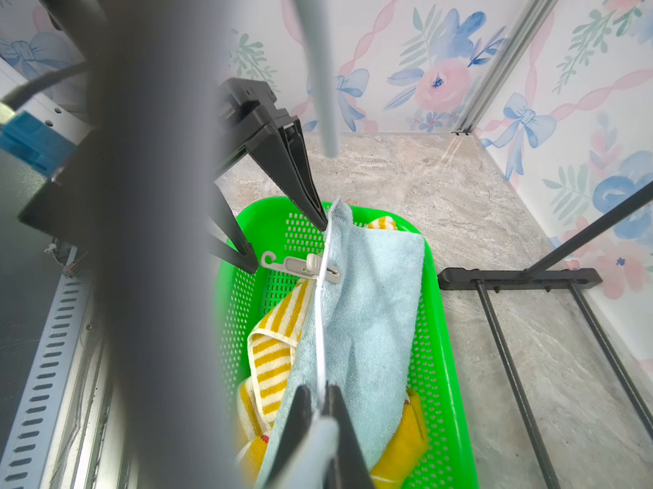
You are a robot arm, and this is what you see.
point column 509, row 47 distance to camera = 617 millimeters
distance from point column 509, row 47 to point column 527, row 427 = 702 millimeters
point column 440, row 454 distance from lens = 272 millimeters
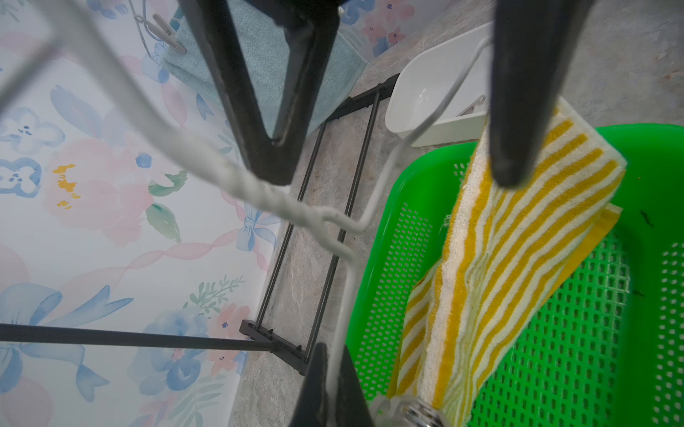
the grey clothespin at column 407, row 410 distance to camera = 128 millimeters
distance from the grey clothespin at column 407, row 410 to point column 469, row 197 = 126 millimeters
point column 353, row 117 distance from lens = 637 millimeters
